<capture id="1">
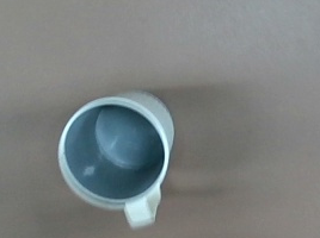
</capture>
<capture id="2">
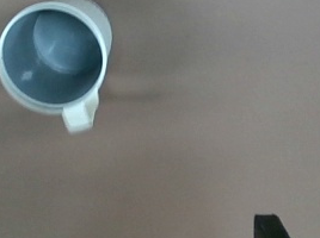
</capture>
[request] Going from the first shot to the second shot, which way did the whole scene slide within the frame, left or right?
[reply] Left
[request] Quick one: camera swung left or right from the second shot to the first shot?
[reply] Left
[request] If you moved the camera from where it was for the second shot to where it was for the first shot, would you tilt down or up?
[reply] Up
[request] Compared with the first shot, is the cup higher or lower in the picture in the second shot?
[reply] Higher
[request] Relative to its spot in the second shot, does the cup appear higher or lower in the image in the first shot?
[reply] Lower
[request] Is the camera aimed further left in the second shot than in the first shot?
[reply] No
